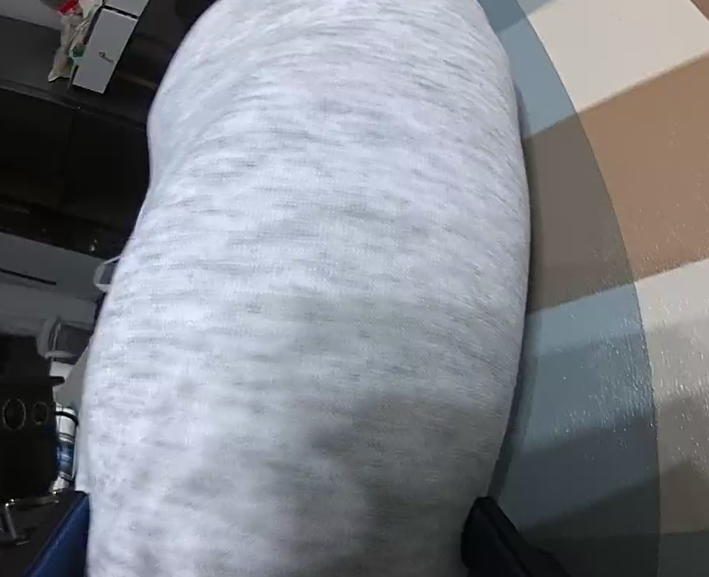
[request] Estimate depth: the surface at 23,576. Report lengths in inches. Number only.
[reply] 2.4
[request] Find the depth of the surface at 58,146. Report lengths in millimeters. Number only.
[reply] 1644
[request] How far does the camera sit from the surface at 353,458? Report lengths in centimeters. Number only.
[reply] 8.0
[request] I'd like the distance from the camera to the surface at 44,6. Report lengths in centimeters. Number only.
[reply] 142.9
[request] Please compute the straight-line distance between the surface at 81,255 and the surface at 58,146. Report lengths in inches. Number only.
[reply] 35.5
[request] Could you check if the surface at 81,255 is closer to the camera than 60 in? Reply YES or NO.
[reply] NO
